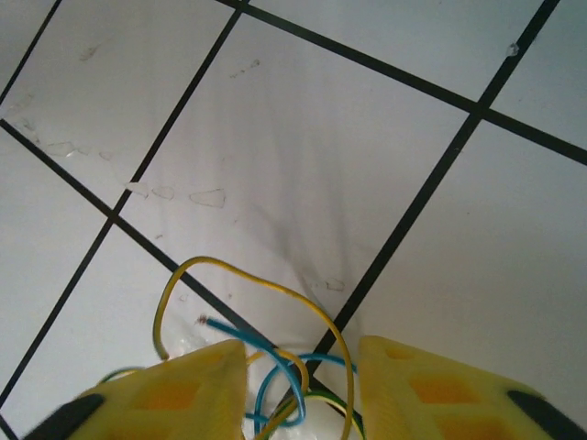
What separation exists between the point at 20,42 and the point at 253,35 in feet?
0.434

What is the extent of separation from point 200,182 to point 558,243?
4.63 inches

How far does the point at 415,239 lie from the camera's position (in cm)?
11.1

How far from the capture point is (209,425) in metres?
0.056

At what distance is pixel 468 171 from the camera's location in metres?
0.109

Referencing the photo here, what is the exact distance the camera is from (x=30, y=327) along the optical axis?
0.155m

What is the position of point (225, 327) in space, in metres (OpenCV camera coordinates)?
(-0.024, 0.037, 0.127)

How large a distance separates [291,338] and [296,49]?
0.339 ft

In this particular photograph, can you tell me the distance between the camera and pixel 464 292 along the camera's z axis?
0.105m

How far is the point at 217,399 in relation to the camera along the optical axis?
0.063 metres

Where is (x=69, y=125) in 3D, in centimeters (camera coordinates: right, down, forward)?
(-10.3, -4.5, 16.5)

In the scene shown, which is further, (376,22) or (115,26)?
(115,26)

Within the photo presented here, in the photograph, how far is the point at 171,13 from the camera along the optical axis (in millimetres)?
155

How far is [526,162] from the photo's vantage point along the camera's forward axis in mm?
105

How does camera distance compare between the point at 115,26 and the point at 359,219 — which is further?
the point at 115,26

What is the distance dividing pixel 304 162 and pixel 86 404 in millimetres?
92

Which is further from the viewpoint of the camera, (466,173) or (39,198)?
(39,198)

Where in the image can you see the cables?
(239,335)
